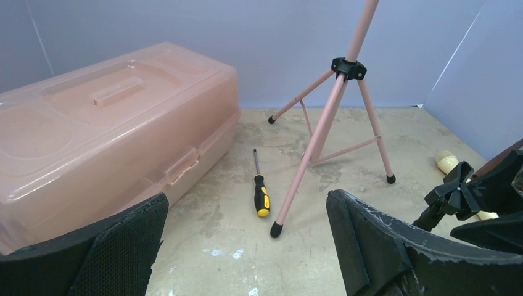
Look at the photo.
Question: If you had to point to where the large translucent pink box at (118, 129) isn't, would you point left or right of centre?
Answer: right

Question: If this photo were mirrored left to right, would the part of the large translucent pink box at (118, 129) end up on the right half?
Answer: yes

